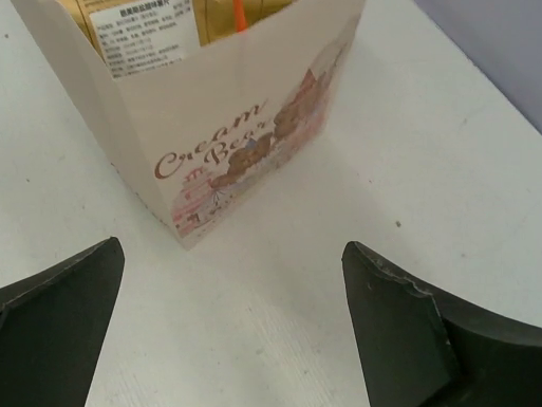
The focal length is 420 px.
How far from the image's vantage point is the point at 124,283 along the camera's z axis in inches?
15.94

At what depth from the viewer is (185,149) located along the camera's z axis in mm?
253

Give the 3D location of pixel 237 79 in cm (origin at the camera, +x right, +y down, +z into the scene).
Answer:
(-1.9, -6.7, 22.5)

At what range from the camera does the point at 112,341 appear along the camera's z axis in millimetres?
384

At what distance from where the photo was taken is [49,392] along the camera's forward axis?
3.71 inches

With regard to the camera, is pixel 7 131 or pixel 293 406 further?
pixel 7 131

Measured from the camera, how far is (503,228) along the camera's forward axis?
0.454 metres

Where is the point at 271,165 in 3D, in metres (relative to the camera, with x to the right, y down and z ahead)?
(-0.001, -0.037, 0.408)

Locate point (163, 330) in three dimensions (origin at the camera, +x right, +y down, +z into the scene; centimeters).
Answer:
(-10.4, 12.2, 39.1)

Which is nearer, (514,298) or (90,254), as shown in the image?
(90,254)

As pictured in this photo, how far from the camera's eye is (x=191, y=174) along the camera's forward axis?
11.35 inches

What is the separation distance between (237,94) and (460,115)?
1.202ft

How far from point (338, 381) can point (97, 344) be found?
1.024ft

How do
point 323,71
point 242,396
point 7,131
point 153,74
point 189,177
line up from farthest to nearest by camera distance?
point 7,131
point 242,396
point 323,71
point 189,177
point 153,74

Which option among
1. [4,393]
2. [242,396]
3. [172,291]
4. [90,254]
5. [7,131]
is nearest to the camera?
[4,393]

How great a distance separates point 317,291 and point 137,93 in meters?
0.289

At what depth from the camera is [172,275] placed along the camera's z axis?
16.20 inches

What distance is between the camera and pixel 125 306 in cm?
39.7

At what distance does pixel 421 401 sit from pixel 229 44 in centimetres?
16.5

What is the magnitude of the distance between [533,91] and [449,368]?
0.529 m

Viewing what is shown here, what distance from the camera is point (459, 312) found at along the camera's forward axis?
8.6 centimetres

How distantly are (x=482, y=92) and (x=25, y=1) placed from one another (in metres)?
0.501

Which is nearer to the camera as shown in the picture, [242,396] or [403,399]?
[403,399]
